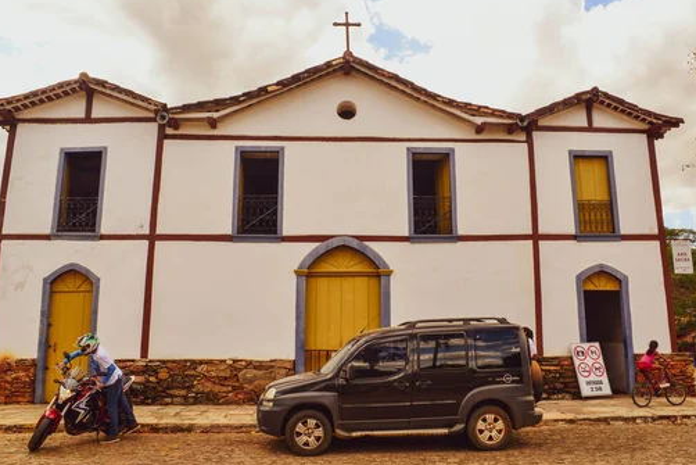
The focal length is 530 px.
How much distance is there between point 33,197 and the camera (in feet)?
39.5

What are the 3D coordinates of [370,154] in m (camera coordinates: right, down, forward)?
(0.54, -1.82, 12.21)

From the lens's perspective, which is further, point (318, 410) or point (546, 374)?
point (546, 374)

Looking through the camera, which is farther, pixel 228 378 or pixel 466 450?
pixel 228 378

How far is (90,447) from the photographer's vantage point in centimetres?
766

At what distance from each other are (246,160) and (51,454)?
7791 mm

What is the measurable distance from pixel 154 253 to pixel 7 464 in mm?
5463

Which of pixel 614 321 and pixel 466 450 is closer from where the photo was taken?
pixel 466 450

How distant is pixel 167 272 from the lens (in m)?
11.6

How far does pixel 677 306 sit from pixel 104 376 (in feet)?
117

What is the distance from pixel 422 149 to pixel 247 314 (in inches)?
217

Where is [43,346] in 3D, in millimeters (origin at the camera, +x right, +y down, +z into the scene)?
(-6484, 2420, 11401)

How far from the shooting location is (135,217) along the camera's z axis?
1183 centimetres

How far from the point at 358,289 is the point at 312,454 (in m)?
5.08

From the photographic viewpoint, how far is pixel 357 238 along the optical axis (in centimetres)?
1190

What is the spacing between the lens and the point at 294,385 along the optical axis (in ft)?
23.9

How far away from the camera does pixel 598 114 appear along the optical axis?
1263 cm

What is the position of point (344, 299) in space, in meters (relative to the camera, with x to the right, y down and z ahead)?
(-0.07, 1.49, 11.83)

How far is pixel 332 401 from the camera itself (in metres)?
7.23

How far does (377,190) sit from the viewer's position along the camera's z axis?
1209 cm

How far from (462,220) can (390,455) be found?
6312mm
